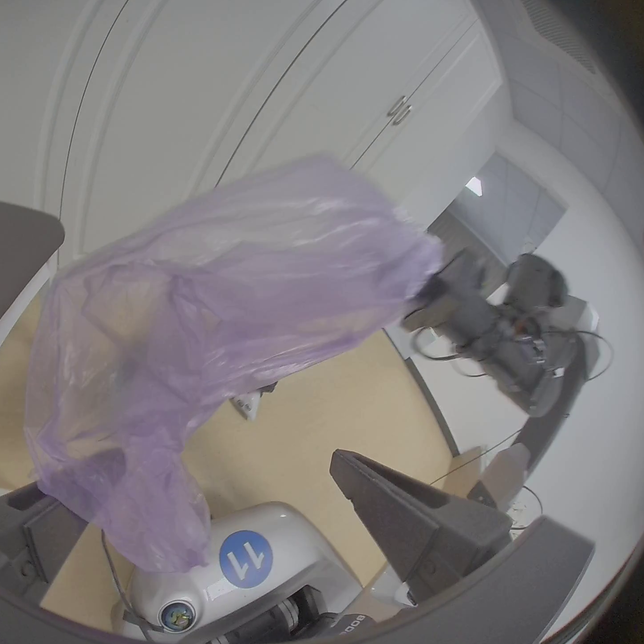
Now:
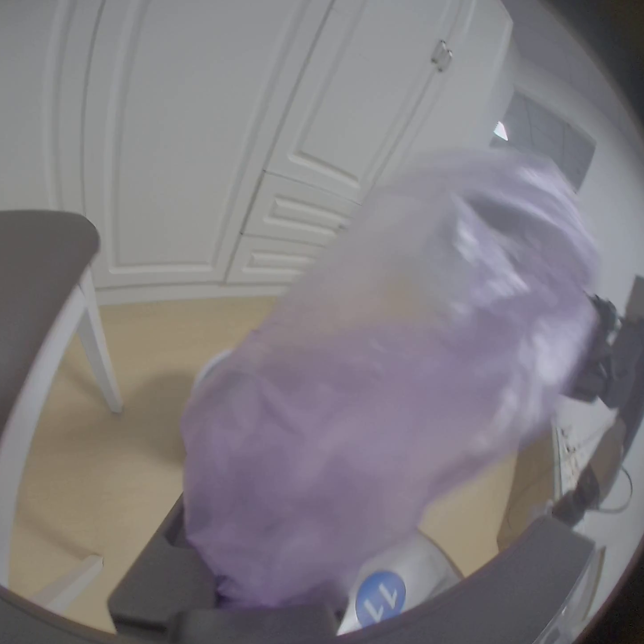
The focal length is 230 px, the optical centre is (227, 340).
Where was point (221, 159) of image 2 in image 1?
[178, 182]
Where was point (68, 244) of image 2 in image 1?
[45, 237]
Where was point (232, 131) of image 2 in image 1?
[190, 161]
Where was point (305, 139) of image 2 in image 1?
[252, 174]
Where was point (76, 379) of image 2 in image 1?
[29, 343]
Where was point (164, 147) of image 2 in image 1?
[133, 166]
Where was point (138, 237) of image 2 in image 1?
[101, 233]
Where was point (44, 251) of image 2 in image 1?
[31, 239]
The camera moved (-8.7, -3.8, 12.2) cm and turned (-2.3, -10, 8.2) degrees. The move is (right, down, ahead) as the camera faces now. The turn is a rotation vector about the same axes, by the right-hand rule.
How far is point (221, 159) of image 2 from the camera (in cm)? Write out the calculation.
Match in image 1: (178, 182)
Lens distortion: too large to triangulate
Depth ≈ 42.5 cm
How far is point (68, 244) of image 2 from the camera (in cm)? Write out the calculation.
Match in image 1: (45, 237)
Lens distortion: too large to triangulate
Depth ≈ 15.1 cm
